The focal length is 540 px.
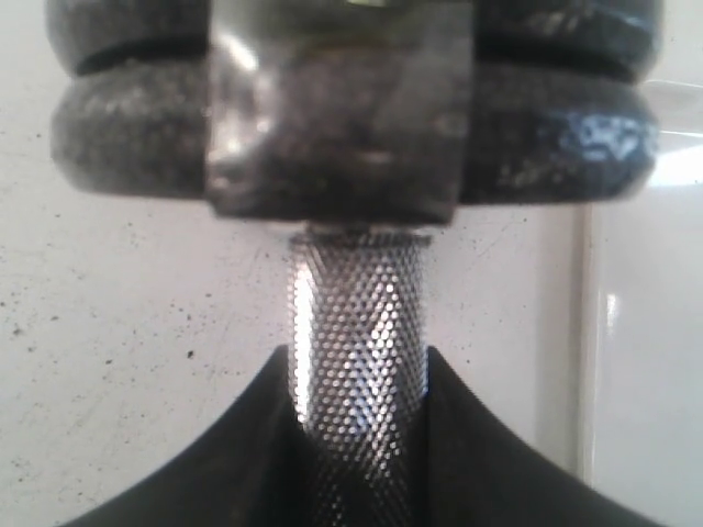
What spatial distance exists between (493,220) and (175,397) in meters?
0.119

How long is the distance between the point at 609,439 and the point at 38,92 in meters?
0.240

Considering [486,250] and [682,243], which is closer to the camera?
[486,250]

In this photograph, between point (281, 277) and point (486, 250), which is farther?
point (486, 250)

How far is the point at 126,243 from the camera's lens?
12.7 centimetres

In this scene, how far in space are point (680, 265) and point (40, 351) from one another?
0.852ft

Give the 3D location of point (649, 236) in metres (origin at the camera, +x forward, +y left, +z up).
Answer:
(0.240, -0.132, 0.001)

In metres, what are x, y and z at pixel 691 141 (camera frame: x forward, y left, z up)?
(0.256, -0.160, 0.046)

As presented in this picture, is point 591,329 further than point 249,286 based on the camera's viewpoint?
Yes

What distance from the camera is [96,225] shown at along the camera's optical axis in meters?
0.124

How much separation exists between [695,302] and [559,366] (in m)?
0.101

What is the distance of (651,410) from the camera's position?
0.247 meters

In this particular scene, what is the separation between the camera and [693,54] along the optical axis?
252 millimetres

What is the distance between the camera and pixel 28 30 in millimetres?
115

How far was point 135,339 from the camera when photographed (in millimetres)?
130

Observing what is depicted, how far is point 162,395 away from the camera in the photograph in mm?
134

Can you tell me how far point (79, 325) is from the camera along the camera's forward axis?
123 millimetres

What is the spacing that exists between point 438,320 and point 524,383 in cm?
5.0

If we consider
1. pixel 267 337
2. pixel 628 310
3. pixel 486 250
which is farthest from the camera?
pixel 628 310

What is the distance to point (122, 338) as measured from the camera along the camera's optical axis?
128 millimetres

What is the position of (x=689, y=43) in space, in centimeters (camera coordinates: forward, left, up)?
(25.2, -15.7, 9.0)

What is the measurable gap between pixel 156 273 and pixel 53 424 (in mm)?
39

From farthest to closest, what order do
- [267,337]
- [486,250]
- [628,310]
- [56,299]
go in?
1. [628,310]
2. [486,250]
3. [267,337]
4. [56,299]
